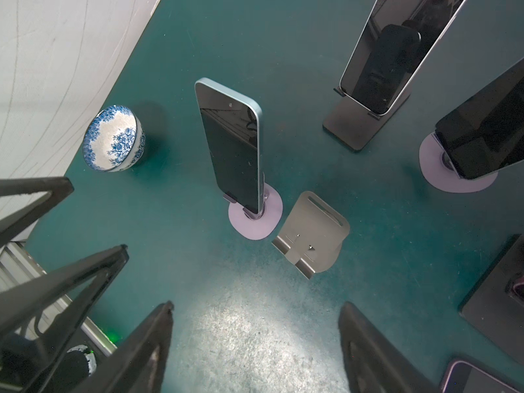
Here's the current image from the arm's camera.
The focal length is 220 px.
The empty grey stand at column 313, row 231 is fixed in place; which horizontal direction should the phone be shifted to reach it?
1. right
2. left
1. right
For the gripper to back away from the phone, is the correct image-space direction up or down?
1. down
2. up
1. down
